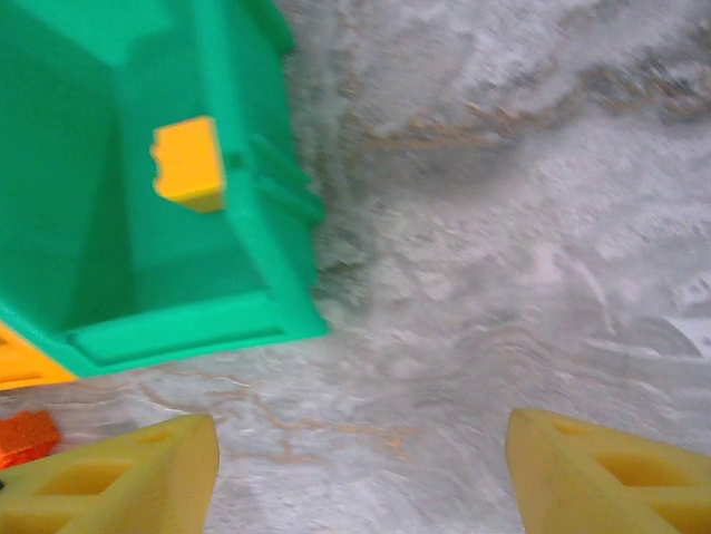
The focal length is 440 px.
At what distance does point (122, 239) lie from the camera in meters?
0.23

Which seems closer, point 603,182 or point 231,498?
point 603,182

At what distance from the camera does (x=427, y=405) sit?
0.19 meters

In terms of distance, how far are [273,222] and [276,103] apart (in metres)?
0.08

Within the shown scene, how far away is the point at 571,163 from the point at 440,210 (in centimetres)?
5.6

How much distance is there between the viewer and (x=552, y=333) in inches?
6.89

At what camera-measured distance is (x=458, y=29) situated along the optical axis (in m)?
0.20

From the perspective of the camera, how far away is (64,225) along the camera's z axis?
0.19m

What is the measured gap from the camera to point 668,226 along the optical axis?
0.547ft

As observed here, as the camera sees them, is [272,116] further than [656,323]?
Yes

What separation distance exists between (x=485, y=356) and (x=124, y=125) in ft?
0.73

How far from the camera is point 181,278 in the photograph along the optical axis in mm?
220

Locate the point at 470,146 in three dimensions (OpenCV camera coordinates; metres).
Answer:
(0.051, -0.053, 0.190)

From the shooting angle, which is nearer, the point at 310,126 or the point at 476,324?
the point at 476,324

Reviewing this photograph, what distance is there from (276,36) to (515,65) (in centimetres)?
11.0

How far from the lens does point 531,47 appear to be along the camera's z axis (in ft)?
0.61

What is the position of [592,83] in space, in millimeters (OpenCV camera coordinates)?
(98, -76, 179)

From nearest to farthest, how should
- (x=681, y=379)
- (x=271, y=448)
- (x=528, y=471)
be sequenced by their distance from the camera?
(x=528, y=471) < (x=681, y=379) < (x=271, y=448)

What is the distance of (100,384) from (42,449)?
45mm

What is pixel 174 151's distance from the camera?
0.19m

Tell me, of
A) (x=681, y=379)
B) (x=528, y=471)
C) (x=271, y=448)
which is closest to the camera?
(x=528, y=471)

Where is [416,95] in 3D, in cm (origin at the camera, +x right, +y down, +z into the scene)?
(2.8, -7.9, 19.9)

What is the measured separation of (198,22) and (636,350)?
0.20 meters
